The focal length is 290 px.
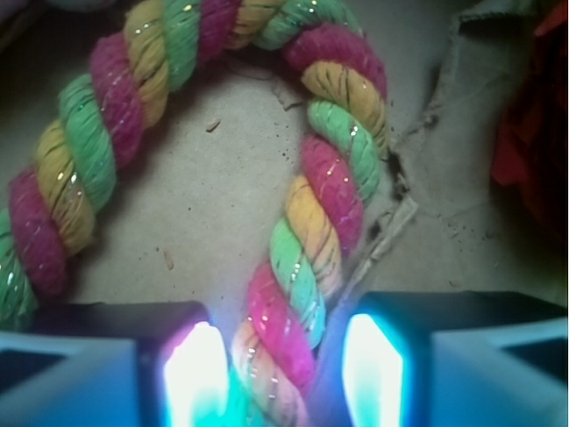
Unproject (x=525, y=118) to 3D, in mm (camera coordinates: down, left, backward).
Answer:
(-23, -60, -63)

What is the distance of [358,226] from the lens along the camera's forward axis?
5.8 cm

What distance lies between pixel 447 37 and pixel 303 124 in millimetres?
53

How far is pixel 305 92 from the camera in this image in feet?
0.242

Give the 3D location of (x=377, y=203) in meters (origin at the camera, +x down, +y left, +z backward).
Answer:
(-0.003, -0.025, -0.069)

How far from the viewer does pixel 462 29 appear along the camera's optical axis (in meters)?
0.070

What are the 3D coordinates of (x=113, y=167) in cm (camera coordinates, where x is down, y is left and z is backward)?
(-1.0, 3.1, -5.8)

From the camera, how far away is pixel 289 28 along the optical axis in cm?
6.2

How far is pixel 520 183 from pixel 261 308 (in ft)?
0.216

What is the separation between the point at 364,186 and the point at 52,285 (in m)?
0.063

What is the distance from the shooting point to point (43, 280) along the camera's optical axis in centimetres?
5.0

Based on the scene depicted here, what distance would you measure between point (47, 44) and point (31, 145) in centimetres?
2.8

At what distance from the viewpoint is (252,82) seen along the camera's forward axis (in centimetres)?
7.4

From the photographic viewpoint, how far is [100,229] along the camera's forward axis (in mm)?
65

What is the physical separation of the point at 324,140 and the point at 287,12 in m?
0.029

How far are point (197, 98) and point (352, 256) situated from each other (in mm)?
53

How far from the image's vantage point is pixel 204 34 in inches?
2.40

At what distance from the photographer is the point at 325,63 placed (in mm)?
61
